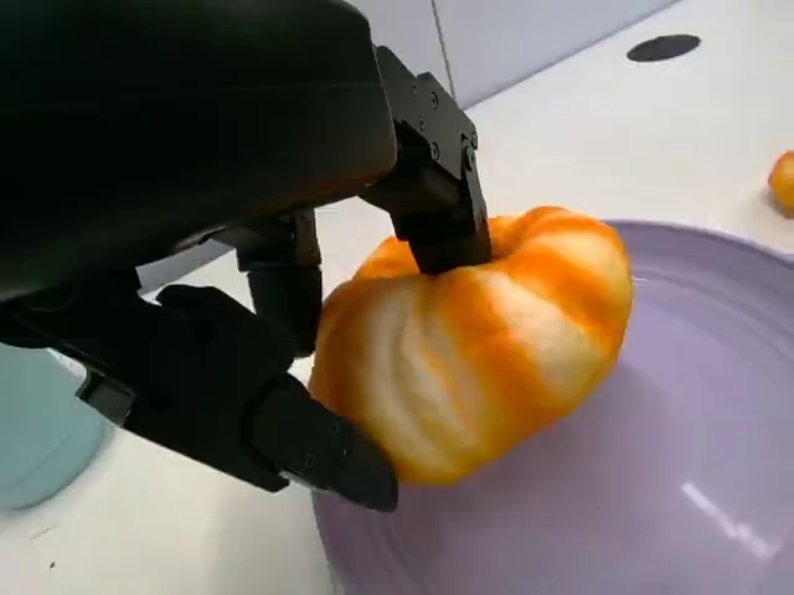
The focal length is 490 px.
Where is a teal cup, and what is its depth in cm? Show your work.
Pixel: (37, 422)
Opposite edges: (57, 360), (57, 493)
Size in pixels = 493 − 360 = 133 px
Actual size ≈ 6.8 cm
Distance = focal length × actual size ÷ size in pixels = 490 × 6.8 ÷ 133 = 25.1 cm
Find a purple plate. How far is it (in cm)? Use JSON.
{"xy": [670, 497], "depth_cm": 15.7}
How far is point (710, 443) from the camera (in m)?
0.165
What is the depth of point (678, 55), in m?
0.399
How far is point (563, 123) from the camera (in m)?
0.375
